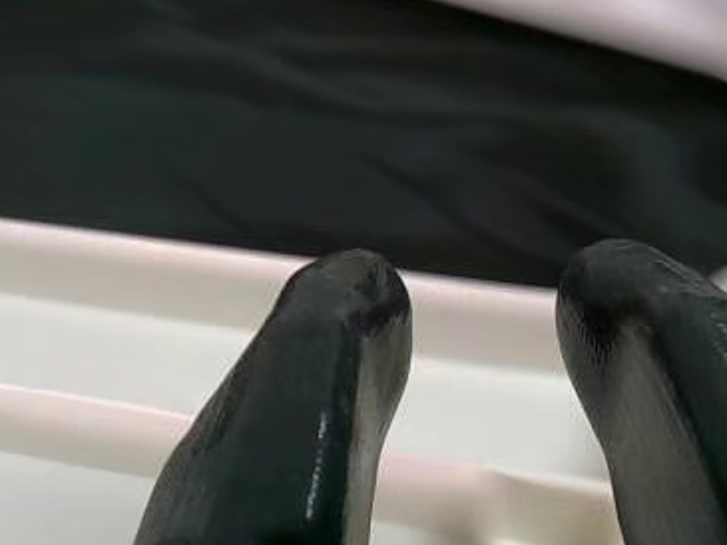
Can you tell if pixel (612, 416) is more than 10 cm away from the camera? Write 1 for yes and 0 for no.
0

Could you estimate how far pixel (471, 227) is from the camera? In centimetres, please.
Pixel (471, 227) sits about 28.6 cm away.

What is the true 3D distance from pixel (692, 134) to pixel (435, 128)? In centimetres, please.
About 10.1 cm apart.

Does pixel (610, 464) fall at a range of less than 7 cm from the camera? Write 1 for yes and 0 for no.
0

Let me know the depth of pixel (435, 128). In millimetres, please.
Approximately 326 mm.

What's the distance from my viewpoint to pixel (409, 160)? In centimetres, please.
It's about 31.5 cm away.

